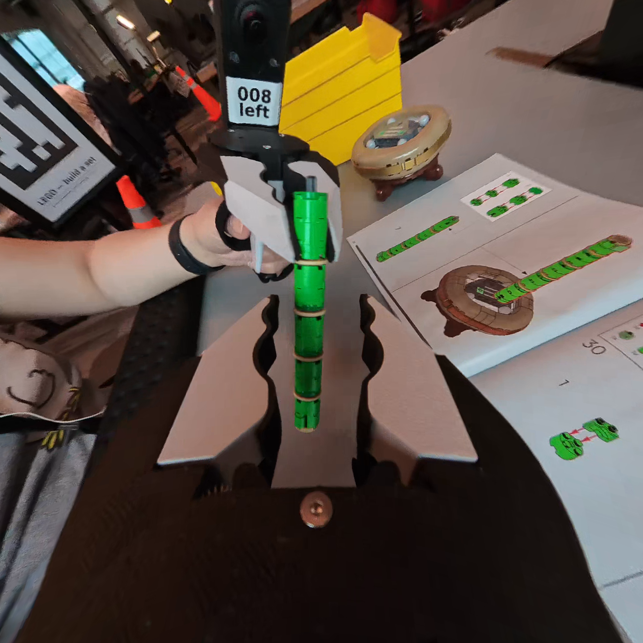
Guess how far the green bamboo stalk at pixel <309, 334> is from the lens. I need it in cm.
Close to 13.9 cm.

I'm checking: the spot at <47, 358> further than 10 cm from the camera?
Yep

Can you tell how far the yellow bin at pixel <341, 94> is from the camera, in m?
0.329 m from the camera.

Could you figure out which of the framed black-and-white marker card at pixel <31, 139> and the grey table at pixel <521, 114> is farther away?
That would be the framed black-and-white marker card.

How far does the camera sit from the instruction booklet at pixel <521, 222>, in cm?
I'd say 22.2 cm.

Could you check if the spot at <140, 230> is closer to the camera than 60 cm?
Yep

